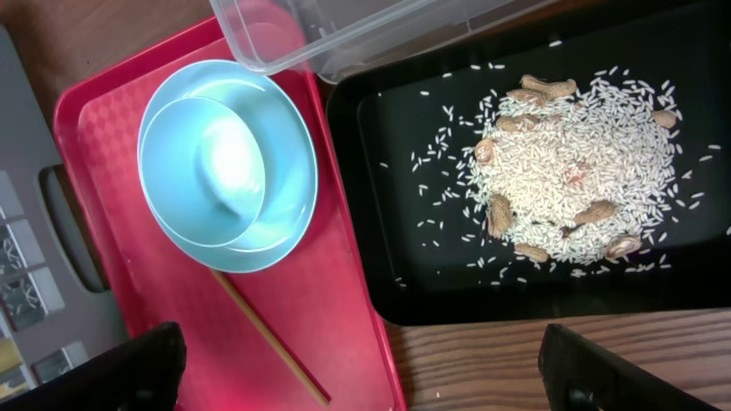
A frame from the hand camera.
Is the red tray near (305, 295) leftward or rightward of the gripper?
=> left
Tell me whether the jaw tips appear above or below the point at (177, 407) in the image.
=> above
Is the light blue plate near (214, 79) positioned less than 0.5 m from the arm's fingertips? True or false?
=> true
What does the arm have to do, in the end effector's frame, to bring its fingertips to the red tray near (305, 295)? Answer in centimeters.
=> left 5.4, then down 14.9, then forward 20.7
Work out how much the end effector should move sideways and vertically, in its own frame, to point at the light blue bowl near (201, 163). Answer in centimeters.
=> left 15.1, then down 3.7
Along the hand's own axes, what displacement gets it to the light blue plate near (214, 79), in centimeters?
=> left 12.7, then up 3.8, then forward 25.7
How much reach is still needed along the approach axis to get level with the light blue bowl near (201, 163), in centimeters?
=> 25.6
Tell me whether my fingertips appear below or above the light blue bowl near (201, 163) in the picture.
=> below
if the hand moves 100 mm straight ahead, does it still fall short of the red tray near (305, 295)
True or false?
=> true
